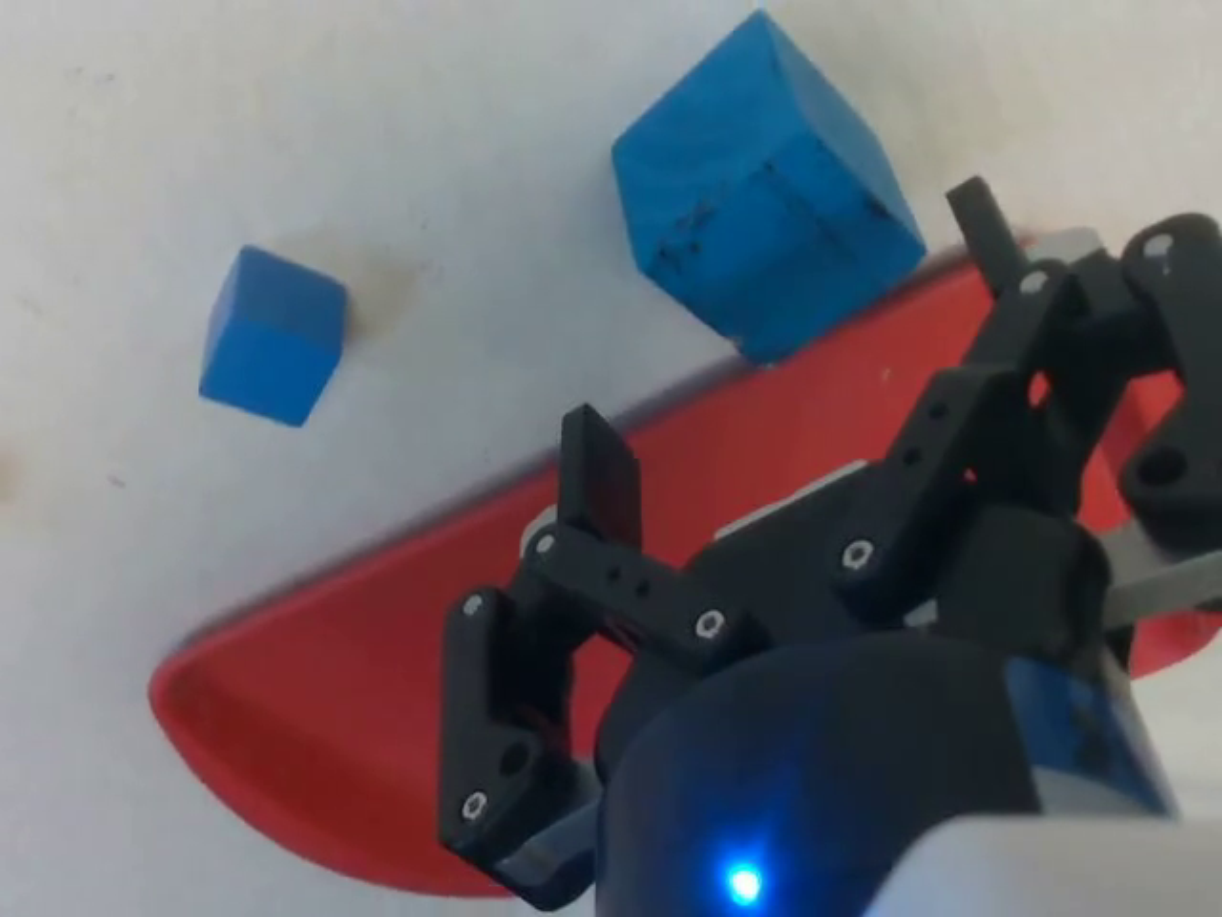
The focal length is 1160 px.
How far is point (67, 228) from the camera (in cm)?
29.0
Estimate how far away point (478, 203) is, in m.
0.298
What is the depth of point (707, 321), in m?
0.271
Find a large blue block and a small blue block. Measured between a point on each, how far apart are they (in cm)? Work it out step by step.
Large blue block: pixel (766, 186), depth ~ 23.8 cm
Small blue block: pixel (275, 333), depth ~ 28.7 cm
Offset across the image ~ 11.7 cm
Depth offset = 28.7 - 23.8 = 4.9 cm
Distance = sqrt(offset across the image**2 + depth offset**2) = sqrt(11.7**2 + 4.9**2) = 12.7 cm
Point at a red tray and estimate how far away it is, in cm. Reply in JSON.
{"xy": [384, 669], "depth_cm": 44.2}
